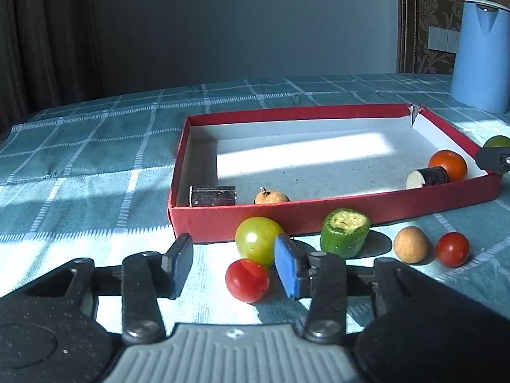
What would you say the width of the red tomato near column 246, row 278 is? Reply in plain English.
The red tomato near column 246, row 278 has a width of 2.6 centimeters.
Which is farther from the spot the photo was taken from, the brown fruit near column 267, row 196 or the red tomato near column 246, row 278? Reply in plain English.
Seen from the camera, of the brown fruit near column 267, row 196 and the red tomato near column 246, row 278 the further one is the brown fruit.
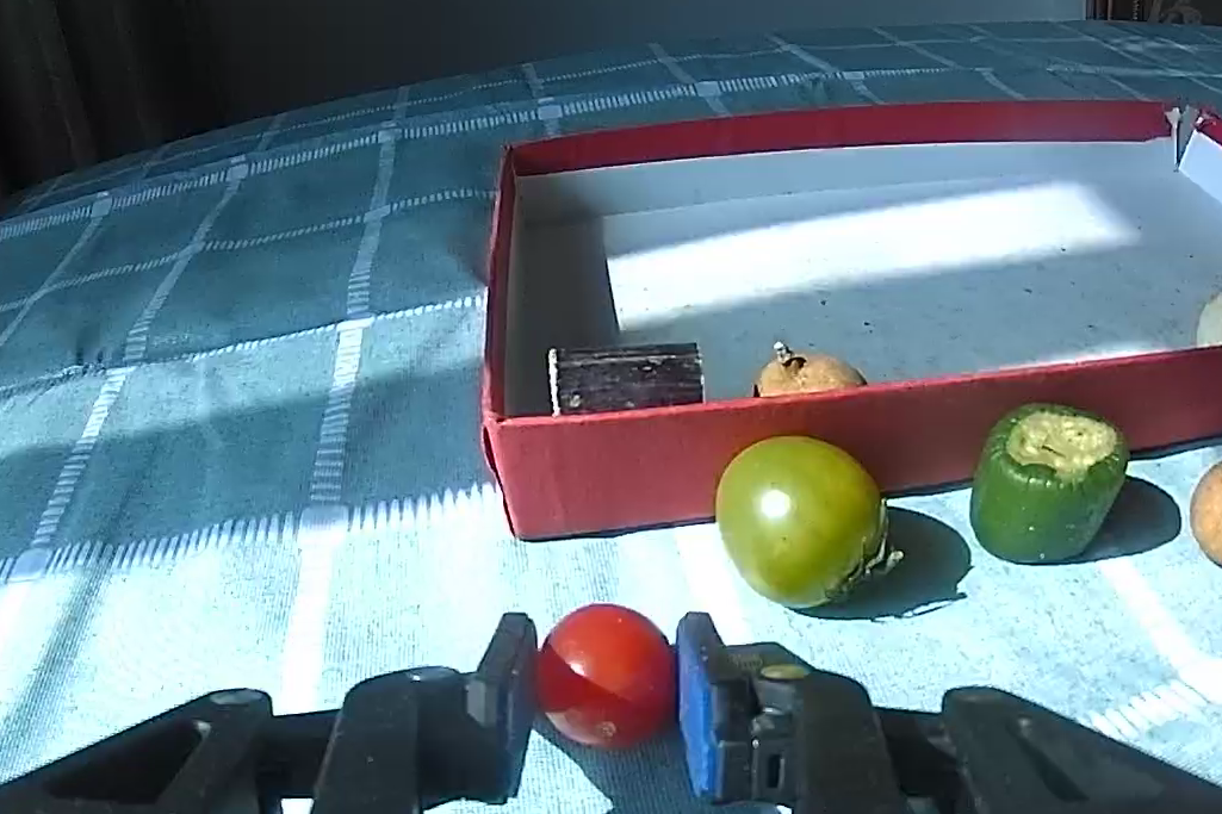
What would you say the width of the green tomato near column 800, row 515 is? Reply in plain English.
The green tomato near column 800, row 515 has a width of 3.1 centimeters.
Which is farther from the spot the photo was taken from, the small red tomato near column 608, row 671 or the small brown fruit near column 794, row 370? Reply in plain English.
Seen from the camera, of the small red tomato near column 608, row 671 and the small brown fruit near column 794, row 370 the further one is the small brown fruit.
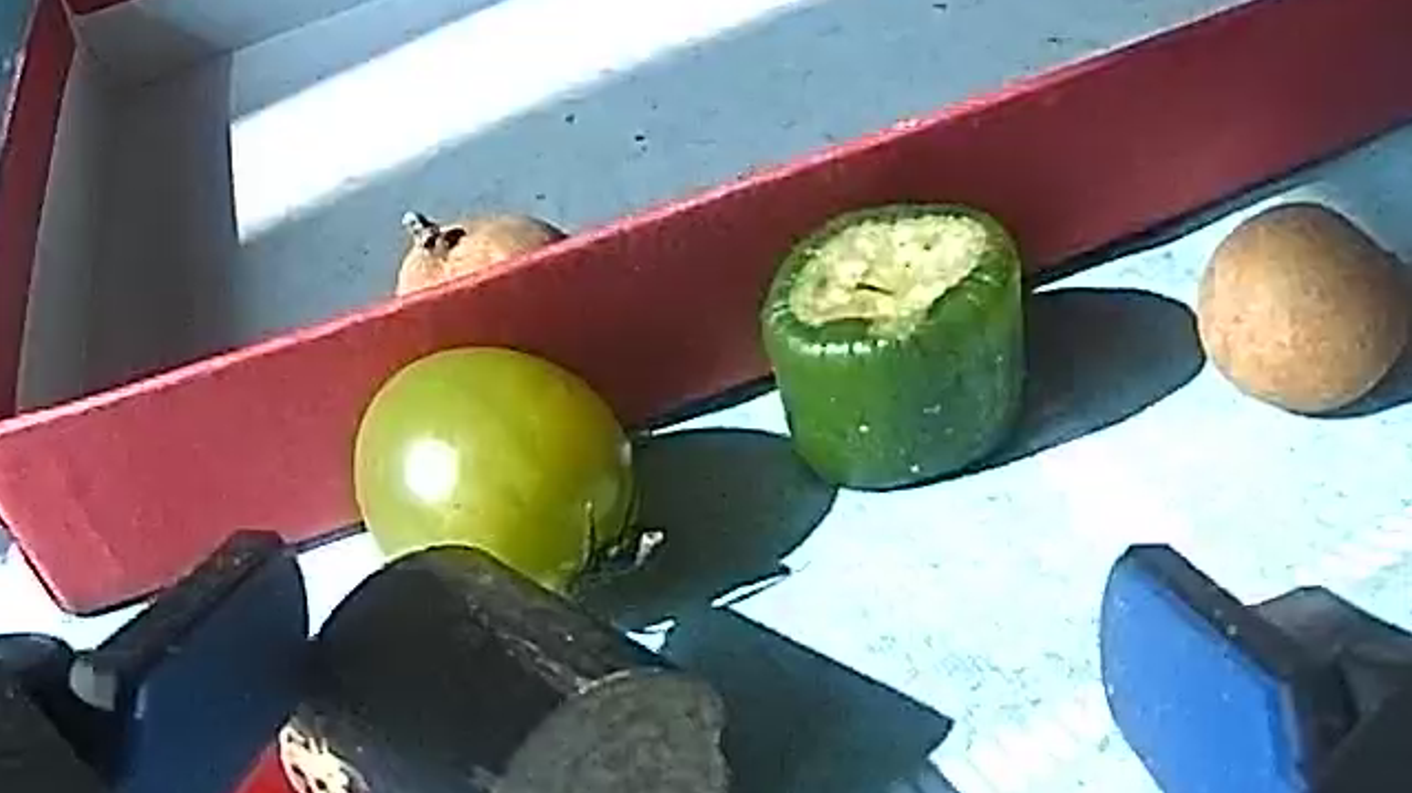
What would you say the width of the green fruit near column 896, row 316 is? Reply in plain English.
The green fruit near column 896, row 316 has a width of 3.1 centimeters.
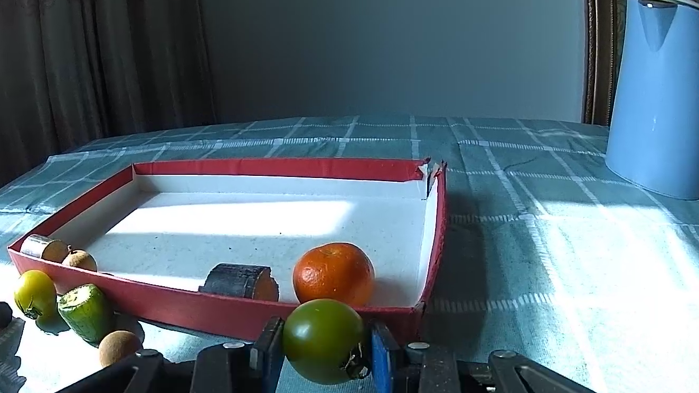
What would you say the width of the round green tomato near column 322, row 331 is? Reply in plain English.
The round green tomato near column 322, row 331 has a width of 2.3 centimeters.
